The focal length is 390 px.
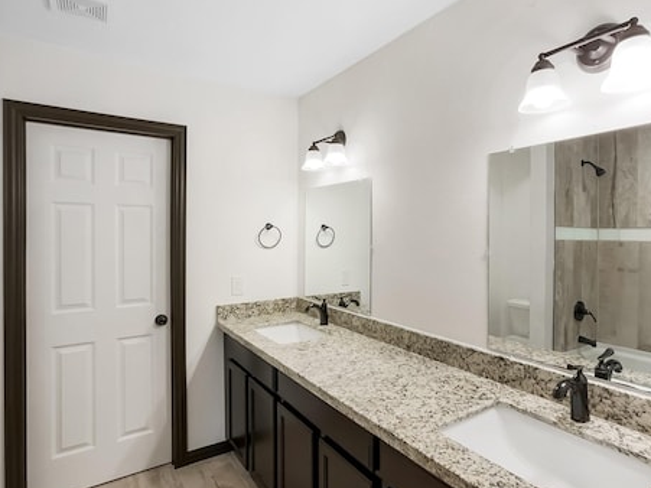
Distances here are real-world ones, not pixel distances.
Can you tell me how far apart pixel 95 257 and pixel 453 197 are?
6.62 ft

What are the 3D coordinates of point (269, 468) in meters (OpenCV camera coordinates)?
(-0.27, 1.14, 2.01)

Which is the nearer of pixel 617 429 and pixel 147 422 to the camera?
pixel 617 429

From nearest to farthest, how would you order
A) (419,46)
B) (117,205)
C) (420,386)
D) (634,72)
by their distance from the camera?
(634,72) → (420,386) → (419,46) → (117,205)

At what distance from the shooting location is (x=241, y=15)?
1.89 metres

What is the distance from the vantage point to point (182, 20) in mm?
1958

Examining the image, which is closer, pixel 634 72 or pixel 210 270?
pixel 634 72

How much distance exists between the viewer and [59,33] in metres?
2.12

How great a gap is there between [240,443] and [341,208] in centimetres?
156

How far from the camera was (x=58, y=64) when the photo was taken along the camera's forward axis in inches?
88.6

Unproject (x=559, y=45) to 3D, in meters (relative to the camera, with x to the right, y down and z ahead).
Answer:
(0.81, -0.68, 1.30)

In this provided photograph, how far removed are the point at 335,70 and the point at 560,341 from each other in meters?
1.96

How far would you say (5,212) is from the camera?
210 centimetres

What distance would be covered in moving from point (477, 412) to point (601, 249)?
672mm

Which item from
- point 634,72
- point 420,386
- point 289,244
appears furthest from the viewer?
point 289,244

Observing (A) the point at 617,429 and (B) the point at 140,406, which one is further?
(B) the point at 140,406

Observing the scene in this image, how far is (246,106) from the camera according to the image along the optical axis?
278 cm

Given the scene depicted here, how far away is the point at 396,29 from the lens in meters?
1.95

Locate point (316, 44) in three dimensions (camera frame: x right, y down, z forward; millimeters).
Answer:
(-35, -1066, 2135)

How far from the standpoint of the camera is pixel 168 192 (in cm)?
256

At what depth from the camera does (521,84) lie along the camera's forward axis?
1.42 metres

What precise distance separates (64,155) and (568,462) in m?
2.71

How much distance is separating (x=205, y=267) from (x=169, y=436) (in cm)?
109
